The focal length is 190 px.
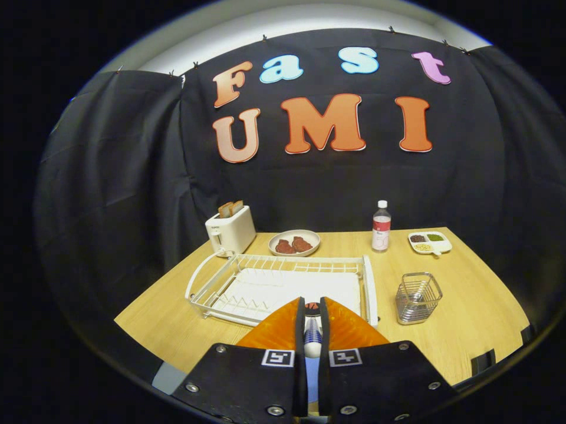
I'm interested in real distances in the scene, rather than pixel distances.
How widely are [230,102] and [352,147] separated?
0.64 meters

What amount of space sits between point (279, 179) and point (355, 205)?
0.36 metres

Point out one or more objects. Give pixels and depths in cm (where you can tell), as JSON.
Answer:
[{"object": "spoon", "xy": [311, 338]}, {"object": "basket", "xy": [418, 298]}, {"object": "rack", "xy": [282, 285], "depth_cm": 47.9}]

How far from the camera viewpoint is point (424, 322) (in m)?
0.24

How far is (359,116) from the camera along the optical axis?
2.149ft

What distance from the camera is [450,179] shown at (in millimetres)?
607

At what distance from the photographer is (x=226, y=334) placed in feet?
1.06

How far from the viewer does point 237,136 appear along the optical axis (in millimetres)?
837

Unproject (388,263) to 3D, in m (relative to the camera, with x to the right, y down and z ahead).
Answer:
(0.317, 0.179, 0.502)

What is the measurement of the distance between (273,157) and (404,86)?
0.71 m

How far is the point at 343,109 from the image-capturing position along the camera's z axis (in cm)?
66.0

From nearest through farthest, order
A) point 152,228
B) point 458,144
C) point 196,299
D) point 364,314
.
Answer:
point 364,314 → point 196,299 → point 458,144 → point 152,228

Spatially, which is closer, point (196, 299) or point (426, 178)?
point (196, 299)

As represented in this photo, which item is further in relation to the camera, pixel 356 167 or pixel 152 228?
pixel 152 228

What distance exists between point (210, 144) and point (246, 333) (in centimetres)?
93.2

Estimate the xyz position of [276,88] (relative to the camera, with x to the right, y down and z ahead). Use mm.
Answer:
(-56, -641, 704)

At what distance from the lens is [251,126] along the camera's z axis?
79.9 cm

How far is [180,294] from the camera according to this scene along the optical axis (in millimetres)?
471
